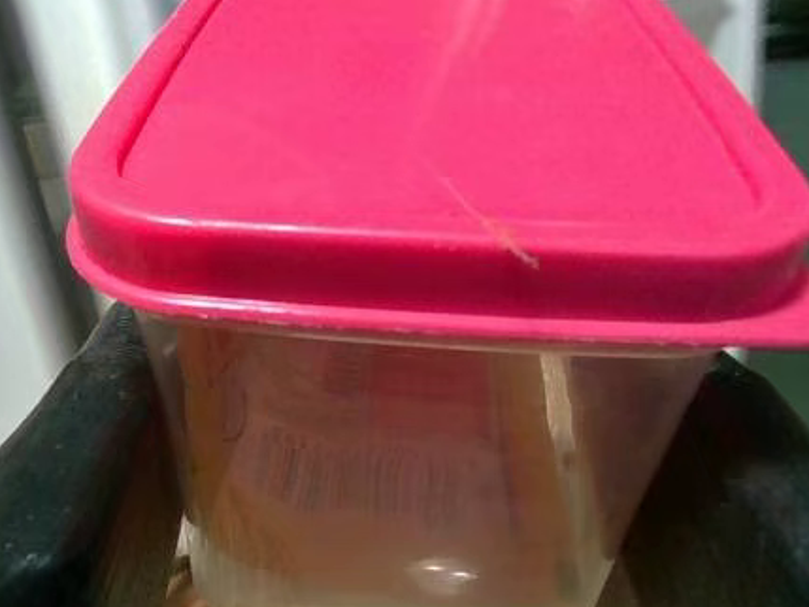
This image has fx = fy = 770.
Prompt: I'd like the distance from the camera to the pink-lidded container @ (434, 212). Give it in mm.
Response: In this image, the depth of the pink-lidded container @ (434, 212) is roughly 59 mm.

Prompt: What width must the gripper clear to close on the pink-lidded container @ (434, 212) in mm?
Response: The pink-lidded container @ (434, 212) has a width of 68 mm.

